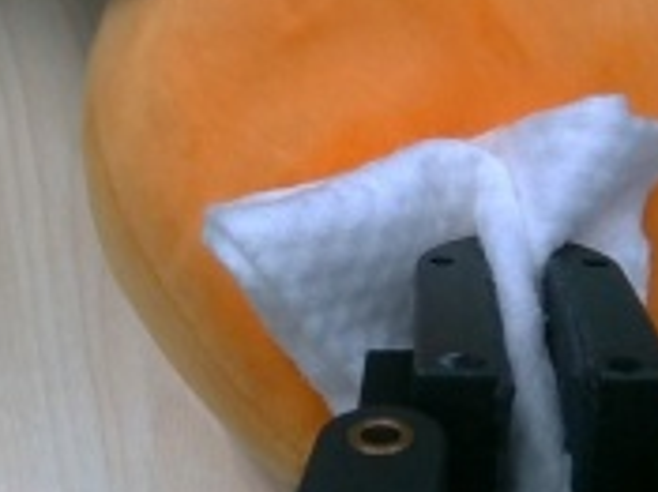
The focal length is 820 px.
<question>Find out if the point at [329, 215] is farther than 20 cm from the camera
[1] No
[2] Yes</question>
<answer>[1]</answer>
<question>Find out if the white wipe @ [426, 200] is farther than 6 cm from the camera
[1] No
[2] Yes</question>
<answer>[2]</answer>
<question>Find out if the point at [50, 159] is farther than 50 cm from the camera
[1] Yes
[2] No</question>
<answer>[2]</answer>
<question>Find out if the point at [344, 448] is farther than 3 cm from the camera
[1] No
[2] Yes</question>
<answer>[2]</answer>
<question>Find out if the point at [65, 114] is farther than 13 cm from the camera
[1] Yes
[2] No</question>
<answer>[1]</answer>
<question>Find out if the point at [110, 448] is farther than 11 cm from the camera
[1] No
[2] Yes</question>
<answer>[2]</answer>
